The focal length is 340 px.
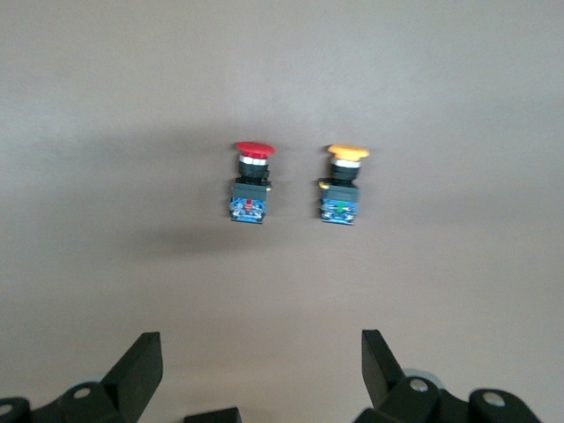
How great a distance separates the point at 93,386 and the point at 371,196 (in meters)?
0.315

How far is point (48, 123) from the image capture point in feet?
1.099

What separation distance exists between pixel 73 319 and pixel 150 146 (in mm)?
223

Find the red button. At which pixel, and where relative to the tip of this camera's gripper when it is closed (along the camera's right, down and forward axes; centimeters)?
(250, 181), offset (-2.2, -9.0, 17.5)

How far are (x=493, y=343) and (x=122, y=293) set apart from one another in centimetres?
45.7

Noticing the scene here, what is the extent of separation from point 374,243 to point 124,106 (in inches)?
11.81

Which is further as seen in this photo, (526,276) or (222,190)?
(526,276)

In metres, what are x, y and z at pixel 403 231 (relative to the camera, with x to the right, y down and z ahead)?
(0.134, 0.021, 0.384)

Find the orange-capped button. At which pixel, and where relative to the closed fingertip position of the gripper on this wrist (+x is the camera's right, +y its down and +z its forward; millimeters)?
(345, 183), offset (72, -89, 180)

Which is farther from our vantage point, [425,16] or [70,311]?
[70,311]

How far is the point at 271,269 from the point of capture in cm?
38.8

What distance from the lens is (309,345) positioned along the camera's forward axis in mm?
416

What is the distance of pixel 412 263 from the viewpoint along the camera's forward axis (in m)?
0.395

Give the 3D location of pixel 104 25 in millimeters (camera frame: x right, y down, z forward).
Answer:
(-167, -175, 315)

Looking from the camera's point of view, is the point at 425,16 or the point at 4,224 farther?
the point at 4,224

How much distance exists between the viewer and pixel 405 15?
326 millimetres

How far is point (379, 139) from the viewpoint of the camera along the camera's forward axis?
356 millimetres

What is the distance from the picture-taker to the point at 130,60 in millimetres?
324

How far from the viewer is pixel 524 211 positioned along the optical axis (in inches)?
15.15
